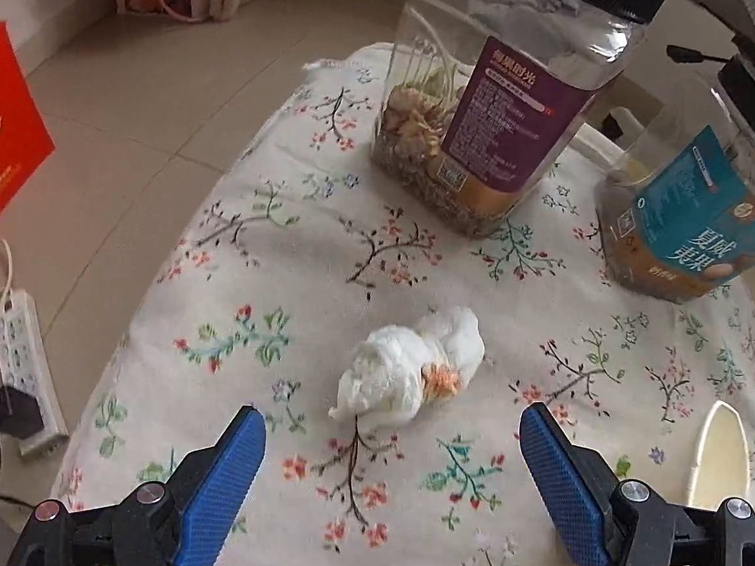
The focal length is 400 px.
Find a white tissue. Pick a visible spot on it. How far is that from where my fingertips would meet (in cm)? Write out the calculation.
Where the fingertips would meet: at (392, 413), depth ≈ 13.1 cm
White tissue: at (399, 370), depth ≈ 14.0 cm
Forward = object depth - fingertip depth = 14.0 - 13.1 = 0.9 cm
Right of the fingertips ≈ 0.2 cm
Down from the fingertips ≈ -1.3 cm
Straight-line distance = √(forward² + right² + down²) = √(0.9² + 0.2² + (-1.3)²) = 1.6 cm
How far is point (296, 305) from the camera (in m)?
0.183
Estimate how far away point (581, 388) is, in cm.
19.4
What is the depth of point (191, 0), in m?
0.617
